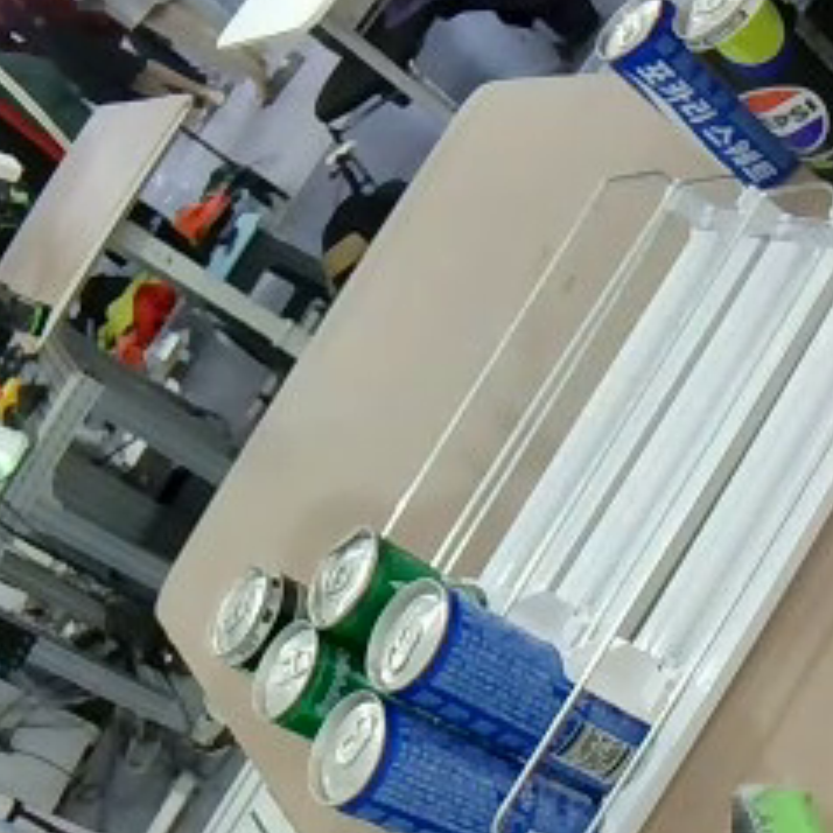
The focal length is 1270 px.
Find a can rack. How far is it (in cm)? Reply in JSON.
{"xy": [652, 502], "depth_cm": 67.0}
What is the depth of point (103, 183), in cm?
273.4
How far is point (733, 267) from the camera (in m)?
0.71
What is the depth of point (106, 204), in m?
2.62
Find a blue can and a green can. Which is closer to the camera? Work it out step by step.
Blue can: at (449, 659), depth ≈ 51.6 cm
Green can: at (309, 677), depth ≈ 58.1 cm
Comparison: 51.6 < 58.1
Answer: blue can
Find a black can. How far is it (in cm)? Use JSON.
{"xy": [785, 71], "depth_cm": 61.4}
